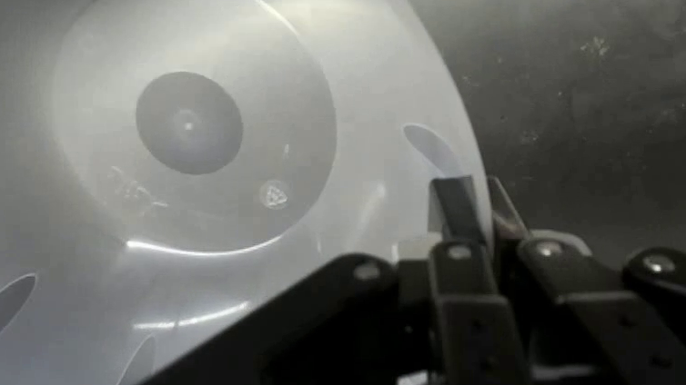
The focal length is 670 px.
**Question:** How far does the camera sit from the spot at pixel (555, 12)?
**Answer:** 249 millimetres.

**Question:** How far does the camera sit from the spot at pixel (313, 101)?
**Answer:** 228 millimetres.

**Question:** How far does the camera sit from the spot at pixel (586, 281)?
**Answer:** 117 millimetres.

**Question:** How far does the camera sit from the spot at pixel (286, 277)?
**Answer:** 241 millimetres.

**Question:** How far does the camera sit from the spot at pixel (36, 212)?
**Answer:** 237 millimetres.

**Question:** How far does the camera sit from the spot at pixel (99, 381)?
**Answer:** 228 millimetres.

